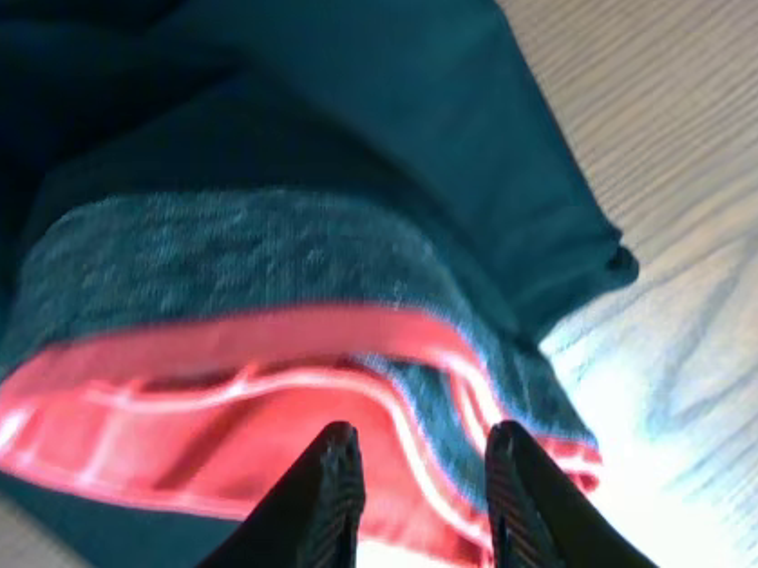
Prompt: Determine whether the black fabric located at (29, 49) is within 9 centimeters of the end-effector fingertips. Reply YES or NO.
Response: NO

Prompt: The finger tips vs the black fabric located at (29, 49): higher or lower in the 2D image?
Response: lower

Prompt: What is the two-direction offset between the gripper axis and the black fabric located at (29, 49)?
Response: 12.5 centimeters to the left / 4.7 centimeters up

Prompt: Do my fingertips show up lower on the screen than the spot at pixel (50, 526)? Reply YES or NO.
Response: NO

